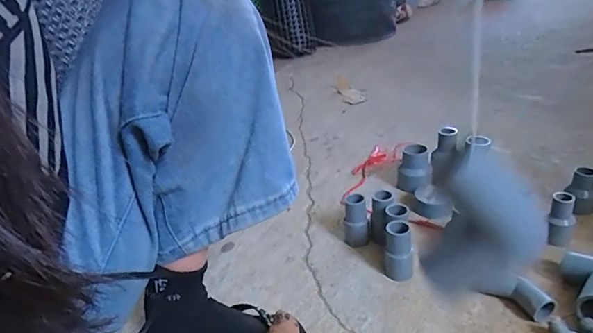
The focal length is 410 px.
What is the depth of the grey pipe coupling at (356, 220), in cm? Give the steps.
Opposite edges: (354, 193), (356, 247)
Real size: about 8.6 cm
Size in pixels = sqrt((356 - 354)^2 + (247 - 193)^2) = 54 px
Depth = focal length * real size / size in pixels = 410 * 8.6 / 54 = 65.3 cm
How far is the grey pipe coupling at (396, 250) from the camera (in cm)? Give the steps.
Opposite edges: (398, 220), (398, 281)
Real size: about 8.8 cm
Size in pixels = 281 - 220 = 61 px
Depth = focal length * real size / size in pixels = 410 * 8.8 / 61 = 59.1 cm
